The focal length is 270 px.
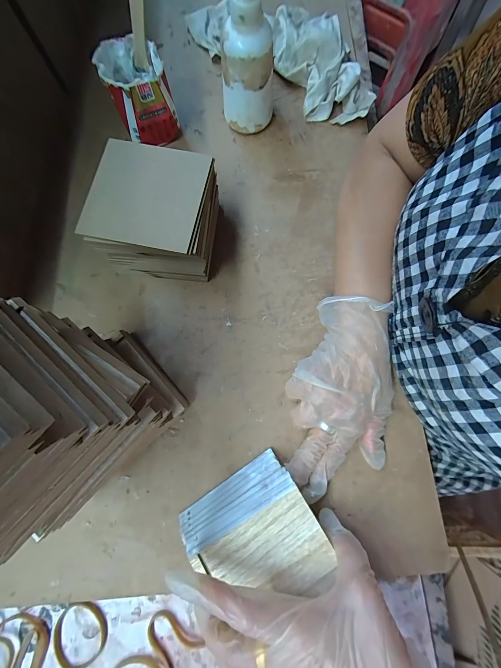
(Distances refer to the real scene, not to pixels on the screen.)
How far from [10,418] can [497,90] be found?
314 mm

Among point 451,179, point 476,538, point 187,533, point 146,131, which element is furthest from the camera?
point 476,538

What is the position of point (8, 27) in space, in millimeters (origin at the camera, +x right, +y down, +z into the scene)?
(-250, -316, 278)

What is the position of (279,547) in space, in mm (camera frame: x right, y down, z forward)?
(24, 178, 224)

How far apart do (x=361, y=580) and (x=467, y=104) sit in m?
0.351

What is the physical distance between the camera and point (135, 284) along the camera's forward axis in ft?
1.022

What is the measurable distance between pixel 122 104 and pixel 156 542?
1.485ft

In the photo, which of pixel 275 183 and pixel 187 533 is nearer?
pixel 187 533

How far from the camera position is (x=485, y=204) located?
15.2 cm

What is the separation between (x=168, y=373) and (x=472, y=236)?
10.90 inches

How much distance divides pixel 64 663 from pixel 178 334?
309 mm

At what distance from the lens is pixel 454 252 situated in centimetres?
16.2

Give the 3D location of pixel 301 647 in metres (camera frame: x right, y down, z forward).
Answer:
(0.034, 0.206, 0.177)

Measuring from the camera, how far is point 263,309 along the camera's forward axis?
12.11 inches

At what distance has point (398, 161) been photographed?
0.825 feet

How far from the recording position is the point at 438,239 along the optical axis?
180 mm

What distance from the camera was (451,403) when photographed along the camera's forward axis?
0.186 meters

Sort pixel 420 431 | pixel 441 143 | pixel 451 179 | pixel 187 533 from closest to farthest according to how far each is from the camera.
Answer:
pixel 451 179, pixel 441 143, pixel 187 533, pixel 420 431

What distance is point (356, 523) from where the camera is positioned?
0.853 feet

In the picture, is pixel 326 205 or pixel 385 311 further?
pixel 326 205

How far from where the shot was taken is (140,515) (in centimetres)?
26.2

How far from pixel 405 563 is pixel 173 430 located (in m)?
0.254

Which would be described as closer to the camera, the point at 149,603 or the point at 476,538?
the point at 149,603
